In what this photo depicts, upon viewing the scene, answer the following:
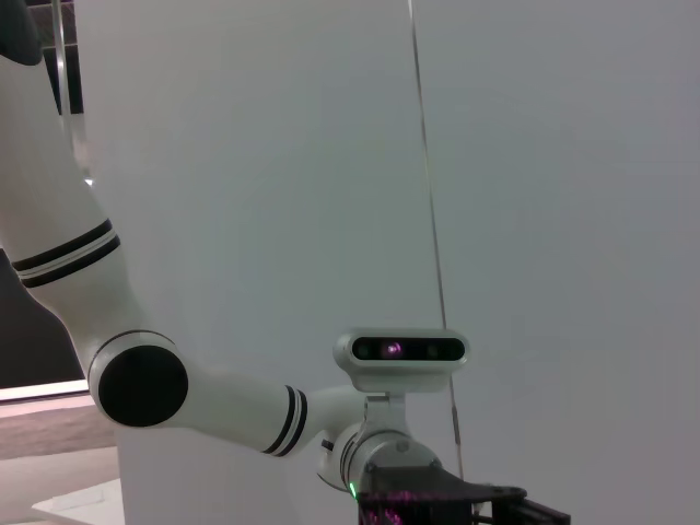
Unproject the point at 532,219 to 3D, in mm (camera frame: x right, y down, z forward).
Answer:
(214, -55, 814)

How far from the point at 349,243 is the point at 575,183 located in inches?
11.25

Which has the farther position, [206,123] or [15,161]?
[206,123]

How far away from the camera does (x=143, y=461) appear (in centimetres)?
81.1

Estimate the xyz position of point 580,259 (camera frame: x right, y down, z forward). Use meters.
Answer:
(0.272, -0.005, 0.813)

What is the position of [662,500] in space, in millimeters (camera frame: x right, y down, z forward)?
(370, 287, 811)

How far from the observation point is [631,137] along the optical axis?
2.649 ft

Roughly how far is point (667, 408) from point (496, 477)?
0.735 feet

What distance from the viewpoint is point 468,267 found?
0.816m

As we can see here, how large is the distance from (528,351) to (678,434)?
0.672 feet

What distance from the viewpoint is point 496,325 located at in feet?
2.677

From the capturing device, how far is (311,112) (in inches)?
32.26

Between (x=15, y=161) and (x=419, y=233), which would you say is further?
(x=419, y=233)

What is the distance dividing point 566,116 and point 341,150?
0.276 metres

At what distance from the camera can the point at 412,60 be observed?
816mm

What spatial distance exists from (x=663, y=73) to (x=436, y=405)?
48.5 cm

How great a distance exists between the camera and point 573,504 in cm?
81.0

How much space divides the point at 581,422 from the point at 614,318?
0.436 feet

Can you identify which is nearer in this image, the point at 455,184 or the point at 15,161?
the point at 15,161

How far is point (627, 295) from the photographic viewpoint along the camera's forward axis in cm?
81.2

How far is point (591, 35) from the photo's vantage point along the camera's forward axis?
80.5 cm
